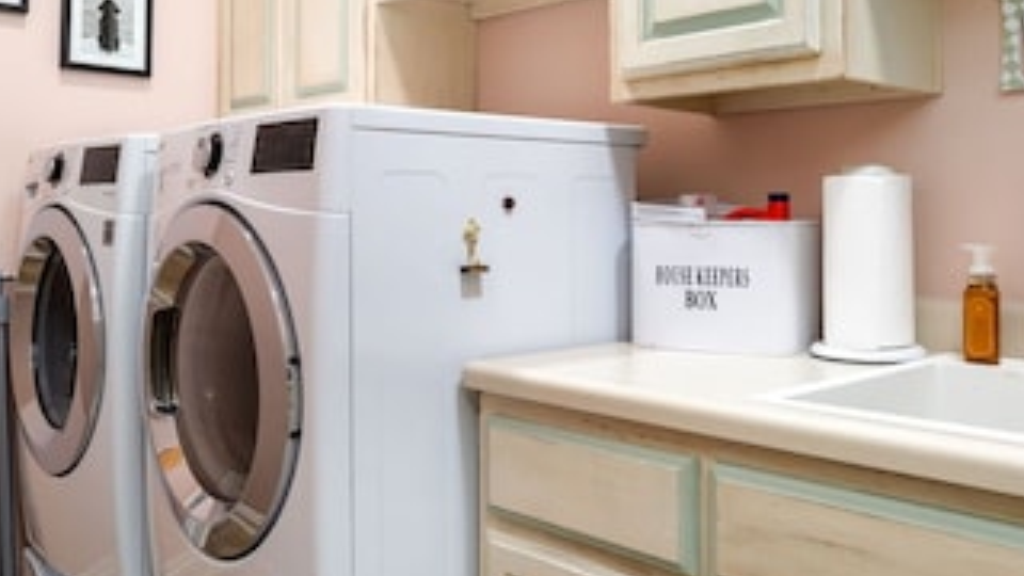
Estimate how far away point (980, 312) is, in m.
1.544
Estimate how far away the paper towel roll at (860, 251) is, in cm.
157.3
